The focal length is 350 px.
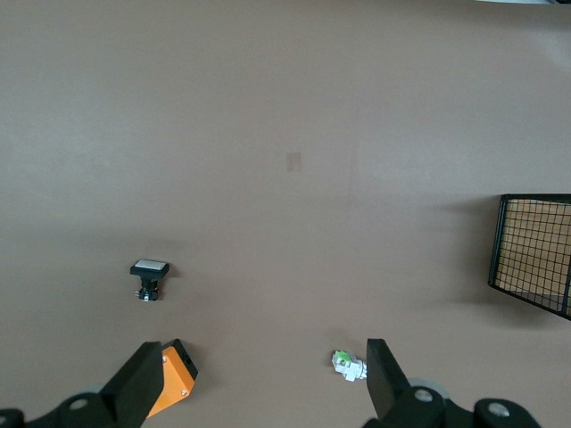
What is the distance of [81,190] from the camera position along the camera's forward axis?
543mm

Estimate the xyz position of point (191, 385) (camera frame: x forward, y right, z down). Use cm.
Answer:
(51.9, -14.6, 25.4)

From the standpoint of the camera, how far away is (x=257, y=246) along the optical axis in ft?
1.843

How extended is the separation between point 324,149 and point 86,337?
0.494 meters

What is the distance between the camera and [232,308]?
568 millimetres

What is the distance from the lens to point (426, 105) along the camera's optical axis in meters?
0.556

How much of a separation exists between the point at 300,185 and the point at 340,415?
400 millimetres

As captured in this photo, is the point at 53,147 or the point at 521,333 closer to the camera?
the point at 53,147

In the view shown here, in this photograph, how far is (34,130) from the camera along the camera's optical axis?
1.750 feet

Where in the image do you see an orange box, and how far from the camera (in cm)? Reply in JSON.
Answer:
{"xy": [174, 379], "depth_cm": 50.2}

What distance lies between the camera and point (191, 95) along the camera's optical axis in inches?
21.24

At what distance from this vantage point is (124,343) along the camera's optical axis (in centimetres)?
56.5

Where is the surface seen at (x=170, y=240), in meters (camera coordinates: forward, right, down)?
(0.555, -0.189, 0.036)

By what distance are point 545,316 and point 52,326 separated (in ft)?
2.718

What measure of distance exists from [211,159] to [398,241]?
332 millimetres

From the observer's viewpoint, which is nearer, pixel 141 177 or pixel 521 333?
pixel 141 177

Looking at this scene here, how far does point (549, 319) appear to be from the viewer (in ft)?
1.940
